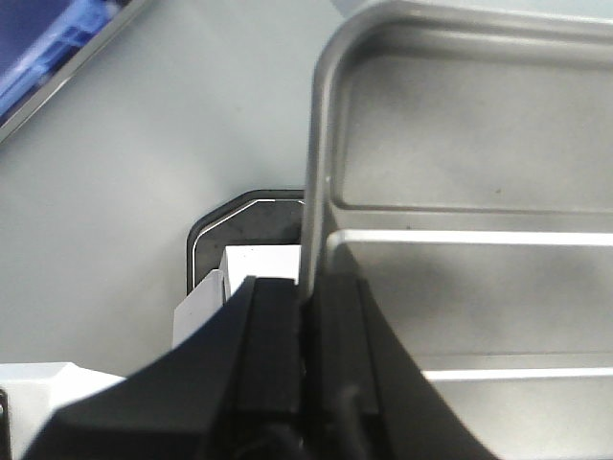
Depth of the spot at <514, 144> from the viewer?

0.132 metres

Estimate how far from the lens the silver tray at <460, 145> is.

0.130 metres

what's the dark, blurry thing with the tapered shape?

The gripper's fingers

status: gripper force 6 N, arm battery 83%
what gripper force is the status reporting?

The gripper force is 6 N.

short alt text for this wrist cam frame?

Gripper over the edge of a grey tray

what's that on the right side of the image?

A grey compartmented tray

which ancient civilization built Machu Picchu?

The Inca

